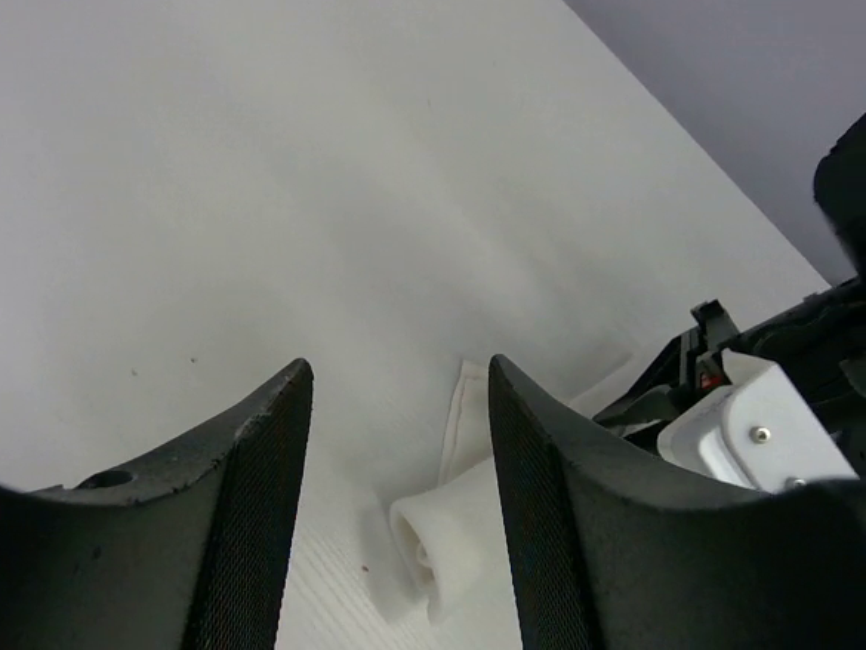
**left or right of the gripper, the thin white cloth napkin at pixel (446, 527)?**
right

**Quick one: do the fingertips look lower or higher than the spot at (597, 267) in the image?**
lower

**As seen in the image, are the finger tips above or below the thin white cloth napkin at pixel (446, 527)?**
above

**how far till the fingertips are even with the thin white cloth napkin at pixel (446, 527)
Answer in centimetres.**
1.8 centimetres

